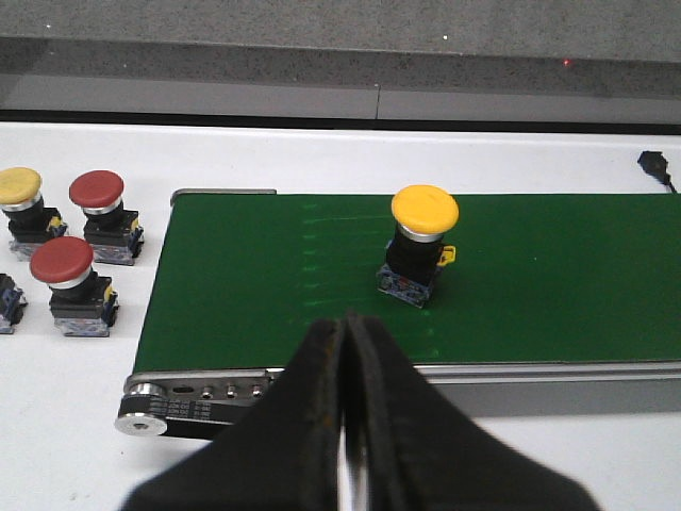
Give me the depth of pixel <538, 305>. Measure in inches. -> 13.5
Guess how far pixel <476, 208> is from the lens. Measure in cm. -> 40.3
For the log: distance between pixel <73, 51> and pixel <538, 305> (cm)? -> 47.4
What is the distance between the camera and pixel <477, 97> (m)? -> 0.562
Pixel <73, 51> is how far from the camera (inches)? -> 19.9
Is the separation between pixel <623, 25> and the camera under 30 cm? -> No
